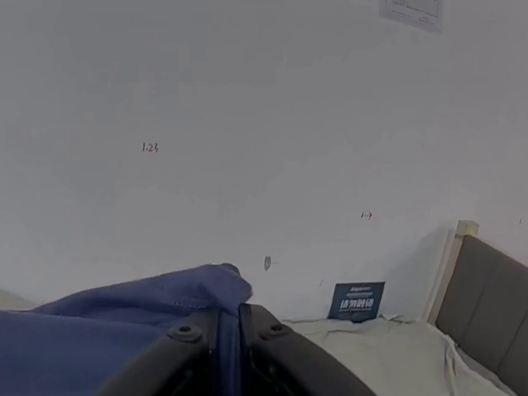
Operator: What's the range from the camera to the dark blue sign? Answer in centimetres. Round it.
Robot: 98 centimeters.
